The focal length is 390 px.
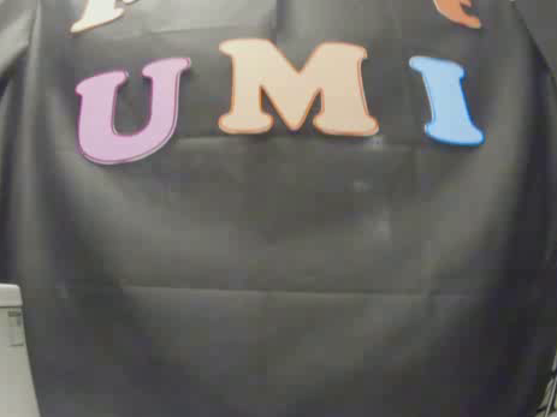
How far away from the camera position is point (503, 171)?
844 millimetres

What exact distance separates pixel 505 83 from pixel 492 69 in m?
0.065

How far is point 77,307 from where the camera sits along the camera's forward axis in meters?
0.778

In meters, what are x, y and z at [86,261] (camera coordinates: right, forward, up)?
(-0.432, 0.809, -0.114)

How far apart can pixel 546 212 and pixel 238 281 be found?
0.771 m

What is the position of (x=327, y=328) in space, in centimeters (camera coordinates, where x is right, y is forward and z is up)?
(10.0, 74.9, -27.3)

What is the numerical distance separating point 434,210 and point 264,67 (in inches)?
21.58

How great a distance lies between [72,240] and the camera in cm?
82.6

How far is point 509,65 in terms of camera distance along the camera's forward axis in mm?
957

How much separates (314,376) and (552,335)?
2.073ft

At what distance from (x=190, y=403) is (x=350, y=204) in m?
0.593

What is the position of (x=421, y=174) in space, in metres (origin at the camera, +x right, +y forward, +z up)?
(0.320, 0.861, 0.102)

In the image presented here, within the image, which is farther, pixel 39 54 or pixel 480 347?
pixel 39 54

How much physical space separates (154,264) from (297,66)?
630 millimetres

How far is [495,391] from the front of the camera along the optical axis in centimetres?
72.1

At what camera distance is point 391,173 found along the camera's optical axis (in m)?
0.862

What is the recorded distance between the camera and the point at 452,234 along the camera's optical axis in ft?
2.629

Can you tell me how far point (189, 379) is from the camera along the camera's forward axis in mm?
725

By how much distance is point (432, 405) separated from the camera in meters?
0.702

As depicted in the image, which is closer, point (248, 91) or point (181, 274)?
point (181, 274)
